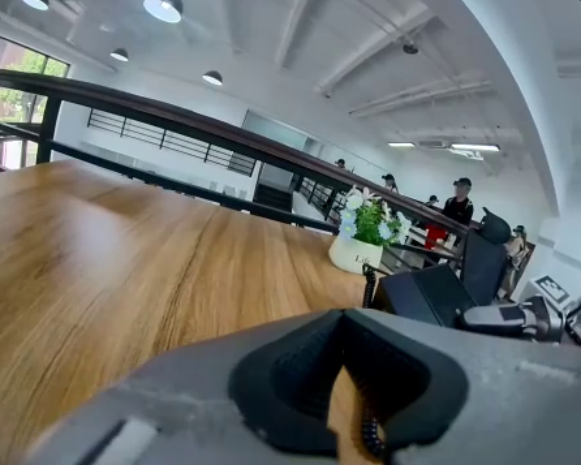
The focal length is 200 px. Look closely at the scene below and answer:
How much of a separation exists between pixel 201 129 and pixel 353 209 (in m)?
0.497

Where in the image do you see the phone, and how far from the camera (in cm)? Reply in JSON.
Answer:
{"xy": [431, 295], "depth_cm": 20.9}

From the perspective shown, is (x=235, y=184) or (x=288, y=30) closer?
(x=288, y=30)

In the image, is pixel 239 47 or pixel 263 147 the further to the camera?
pixel 239 47

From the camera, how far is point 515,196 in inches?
98.30

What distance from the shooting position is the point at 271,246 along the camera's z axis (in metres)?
0.447

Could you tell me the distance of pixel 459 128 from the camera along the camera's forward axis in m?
2.945

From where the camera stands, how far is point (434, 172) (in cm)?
392.2

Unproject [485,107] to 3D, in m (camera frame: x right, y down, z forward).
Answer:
(3.355, -2.186, 1.985)

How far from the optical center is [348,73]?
341.4cm

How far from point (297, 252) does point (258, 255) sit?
4.22 inches

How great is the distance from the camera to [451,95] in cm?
214.9

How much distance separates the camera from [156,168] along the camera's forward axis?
4.355 meters

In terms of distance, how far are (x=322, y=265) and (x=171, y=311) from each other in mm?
311

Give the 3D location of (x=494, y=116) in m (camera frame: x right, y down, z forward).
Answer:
(3.648, -2.087, 2.016)

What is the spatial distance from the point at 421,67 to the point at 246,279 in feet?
13.287

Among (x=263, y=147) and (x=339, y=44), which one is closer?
(x=263, y=147)

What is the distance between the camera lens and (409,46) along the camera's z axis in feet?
4.607
